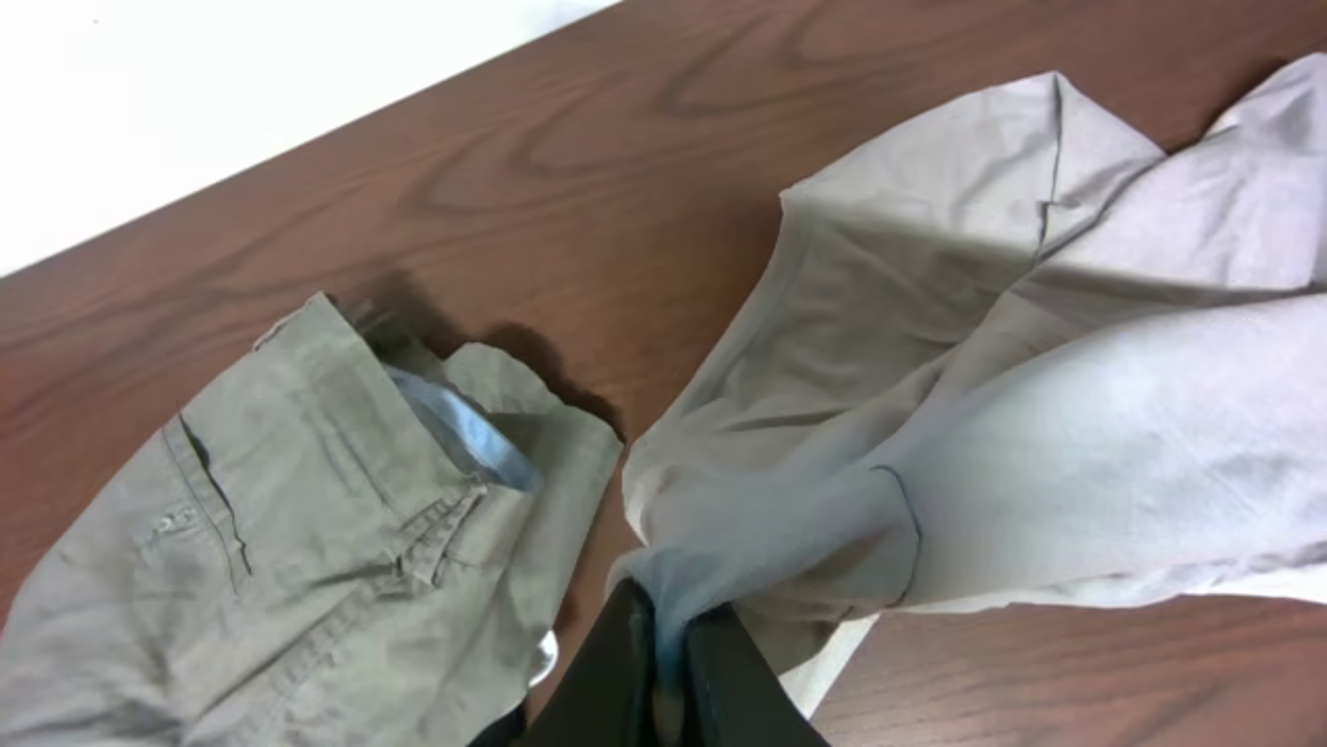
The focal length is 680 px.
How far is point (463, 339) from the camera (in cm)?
46.2
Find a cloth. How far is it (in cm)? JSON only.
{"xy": [293, 592], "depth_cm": 30.8}
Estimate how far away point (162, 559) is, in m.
0.334
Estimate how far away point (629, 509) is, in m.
0.386
